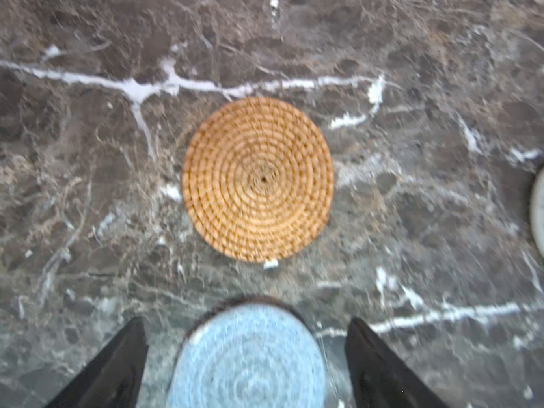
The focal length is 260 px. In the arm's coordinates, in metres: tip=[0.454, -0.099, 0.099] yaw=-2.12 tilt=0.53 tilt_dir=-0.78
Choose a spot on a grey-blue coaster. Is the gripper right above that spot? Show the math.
Grey-blue coaster: at (250, 367)
Spot straight below the gripper: (224, 267)
Error right in the image ≈ 0.017 m
Error up in the image ≈ -0.062 m
Image right, in the arm's axes = (cos(yaw), sin(yaw)) = (cos(-2.12), sin(-2.12)) = (-0.522, -0.853)
Image up, in the arm's axes = (-sin(yaw), cos(yaw)) = (0.853, -0.522)
Move = error right × image right + error up × image up = 0.017 × (-0.522, -0.853) + (-0.062) × (0.853, -0.522) = (-0.062, 0.018) m
Target = tip + move = (0.454, -0.099) + (-0.062, 0.018) = (0.392, -0.081) m
Distance to move = √((-0.062)² + 0.018²) = 0.065 m
Lined up (within 0.02 m)? 0.065 ≥ 0.02, so no
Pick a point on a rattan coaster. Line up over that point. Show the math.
Rattan coaster: at (258, 167)
Spot straight below the gripper: (224, 267)
Error right in the image ≈ 0.023 m
Error up in the image ≈ 0.064 m
Image right, in the arm's axes = (cos(yaw), sin(yaw)) = (cos(-2.12), sin(-2.12)) = (-0.522, -0.853)
Image up, in the arm's axes = (-sin(yaw), cos(yaw)) = (0.853, -0.522)
Move = error right × image right + error up × image up = 0.023 × (-0.522, -0.853) + 0.064 × (0.853, -0.522) = (0.043, -0.053) m
Target = tip + move = (0.454, -0.099) + (0.043, -0.053) = (0.497, -0.152) m
Distance to move = √(0.043² + (-0.053)²) = 0.068 m
Lined up before the move (within 0.02 m)? 0.068 ≥ 0.02, so no
